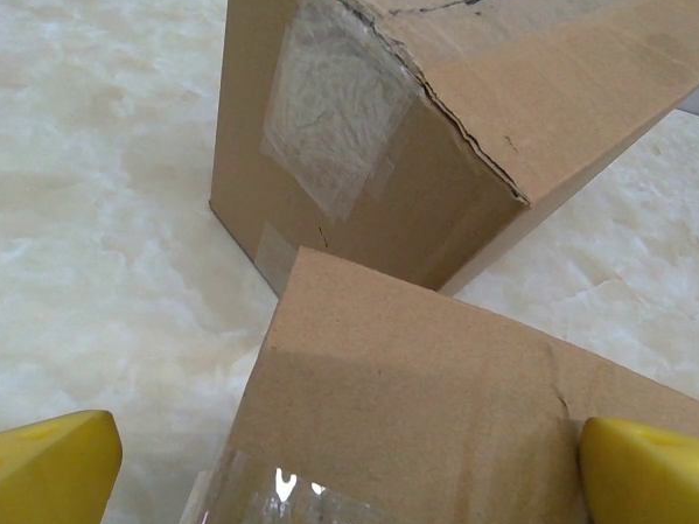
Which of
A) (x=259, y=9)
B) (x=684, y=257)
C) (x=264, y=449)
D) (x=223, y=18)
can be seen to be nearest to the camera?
(x=264, y=449)

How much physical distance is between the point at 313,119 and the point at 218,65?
19.2 centimetres

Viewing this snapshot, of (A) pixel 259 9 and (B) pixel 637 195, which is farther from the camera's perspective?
(B) pixel 637 195

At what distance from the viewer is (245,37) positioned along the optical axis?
16.9 cm

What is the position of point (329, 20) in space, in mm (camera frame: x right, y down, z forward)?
(-6, -71, 135)

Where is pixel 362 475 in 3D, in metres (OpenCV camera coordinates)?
(0.002, 0.038, 0.082)

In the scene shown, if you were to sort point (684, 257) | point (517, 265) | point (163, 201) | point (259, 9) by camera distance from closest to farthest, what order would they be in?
1. point (259, 9)
2. point (163, 201)
3. point (517, 265)
4. point (684, 257)

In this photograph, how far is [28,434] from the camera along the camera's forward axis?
0.257 ft

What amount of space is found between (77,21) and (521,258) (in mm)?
334

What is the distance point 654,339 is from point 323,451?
1.054ft

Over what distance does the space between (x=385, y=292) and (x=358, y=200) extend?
70mm

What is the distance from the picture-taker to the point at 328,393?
3.42 inches

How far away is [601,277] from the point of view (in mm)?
331

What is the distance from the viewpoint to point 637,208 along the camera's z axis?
15.08 inches

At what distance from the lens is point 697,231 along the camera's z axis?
393 mm

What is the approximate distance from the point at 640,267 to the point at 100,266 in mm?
366

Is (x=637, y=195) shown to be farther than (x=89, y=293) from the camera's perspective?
Yes

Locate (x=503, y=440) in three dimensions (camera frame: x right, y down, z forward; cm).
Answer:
(3.1, 3.6, 9.2)

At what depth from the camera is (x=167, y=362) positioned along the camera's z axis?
8.49 inches

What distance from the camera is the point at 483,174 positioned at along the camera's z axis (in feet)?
0.392

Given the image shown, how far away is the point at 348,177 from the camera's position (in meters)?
0.163

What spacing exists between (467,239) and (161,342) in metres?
0.157

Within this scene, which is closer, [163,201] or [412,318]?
[412,318]
